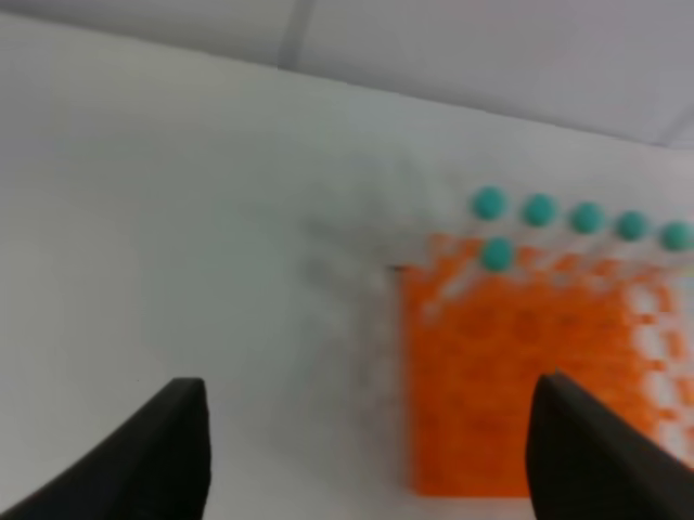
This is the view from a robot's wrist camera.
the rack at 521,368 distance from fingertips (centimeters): 36.7
